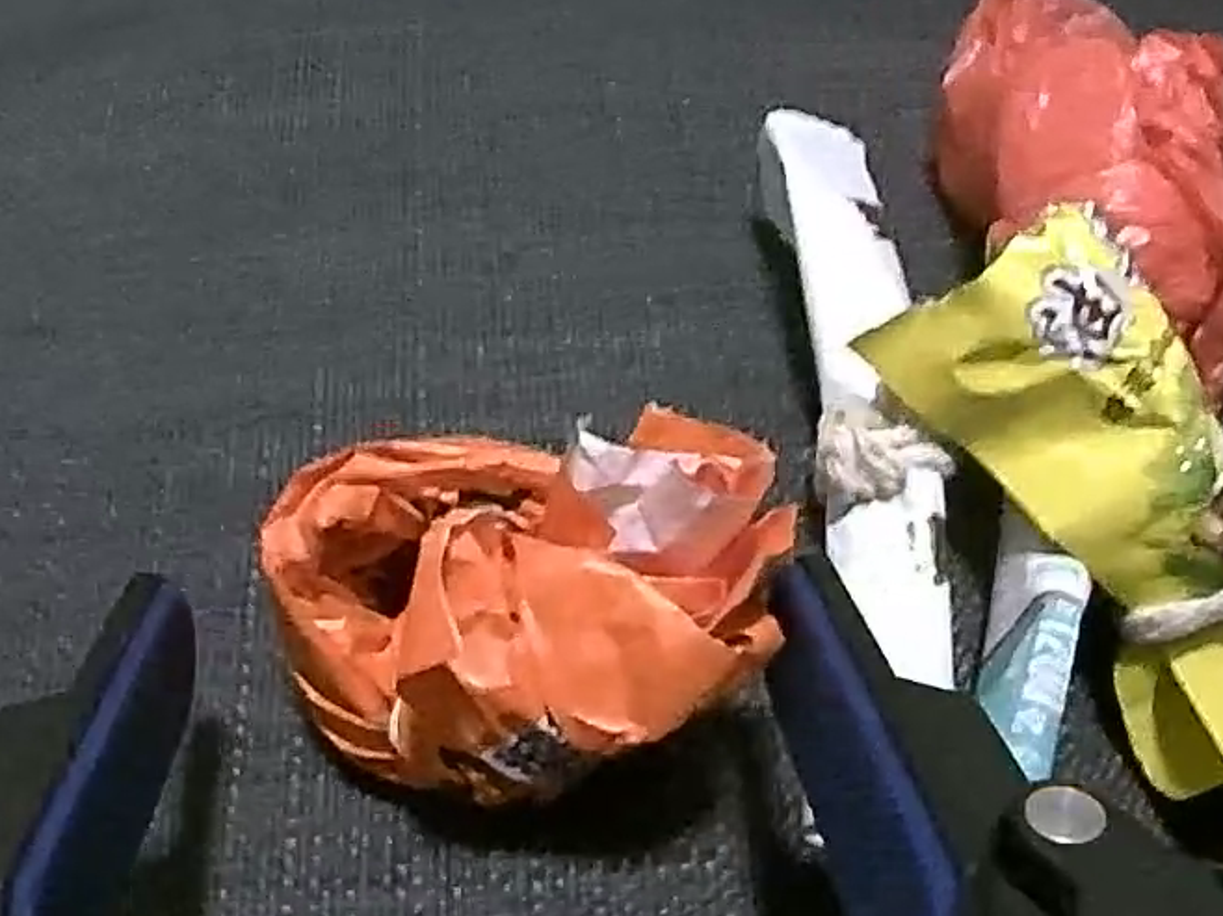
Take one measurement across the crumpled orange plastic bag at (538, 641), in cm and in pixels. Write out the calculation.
True size ≈ 3.7 cm
Opposite edges: (515, 444), (557, 794)
Size in the image = √((557 − 515)² + (794 − 444)²) = 353 px
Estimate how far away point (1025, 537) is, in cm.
12.7
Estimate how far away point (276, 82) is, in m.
0.217
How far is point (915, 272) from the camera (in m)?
0.187
